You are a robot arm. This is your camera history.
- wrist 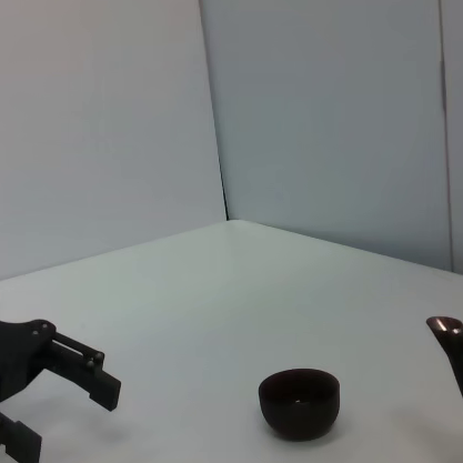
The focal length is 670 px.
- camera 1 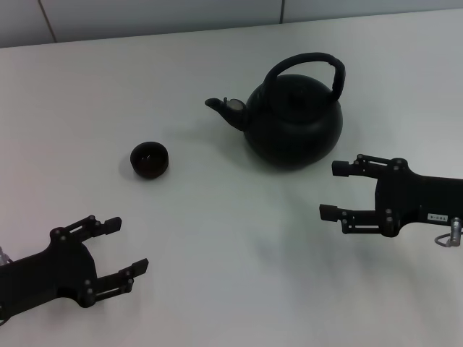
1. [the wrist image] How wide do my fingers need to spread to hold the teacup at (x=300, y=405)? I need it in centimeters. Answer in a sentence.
The estimated width of the teacup at (x=300, y=405) is 4.8 centimeters.
